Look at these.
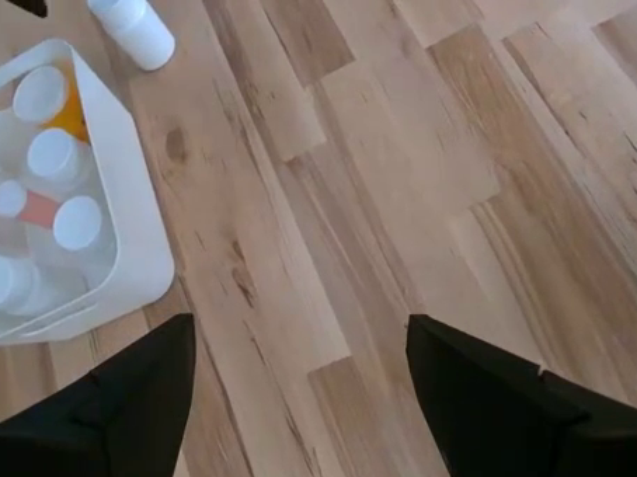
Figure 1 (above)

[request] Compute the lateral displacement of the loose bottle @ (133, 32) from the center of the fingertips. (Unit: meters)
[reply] 0.111 m to the left
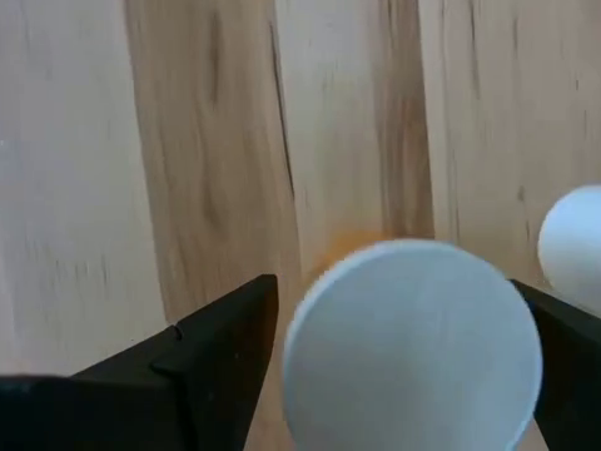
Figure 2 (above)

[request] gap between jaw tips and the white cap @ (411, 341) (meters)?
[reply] approximately 0.043 m
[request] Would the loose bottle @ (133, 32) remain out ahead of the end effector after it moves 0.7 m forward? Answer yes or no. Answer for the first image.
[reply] no
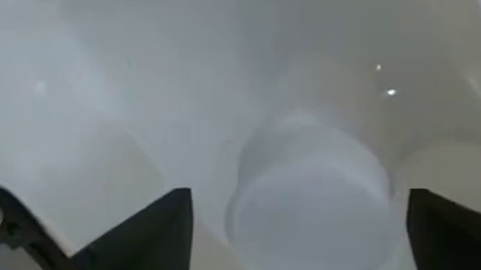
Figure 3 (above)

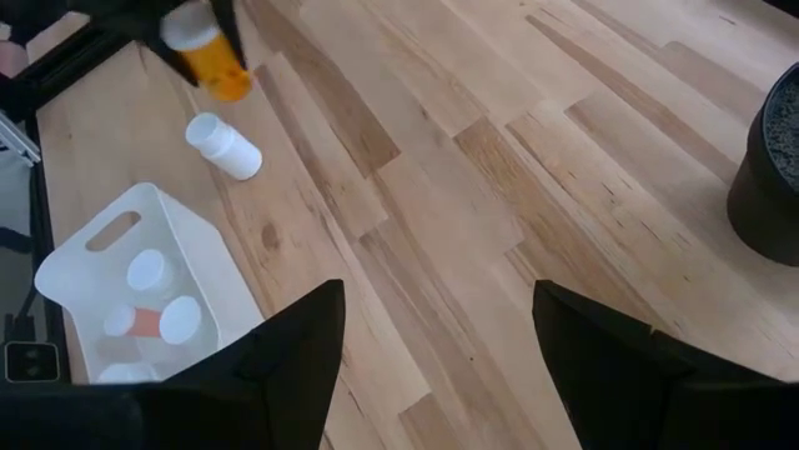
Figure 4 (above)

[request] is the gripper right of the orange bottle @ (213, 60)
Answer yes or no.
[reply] yes
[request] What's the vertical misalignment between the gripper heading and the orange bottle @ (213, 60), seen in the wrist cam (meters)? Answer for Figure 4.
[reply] 0.067 m up
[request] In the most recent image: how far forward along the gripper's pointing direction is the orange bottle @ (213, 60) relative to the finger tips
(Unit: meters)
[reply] approximately 0.244 m
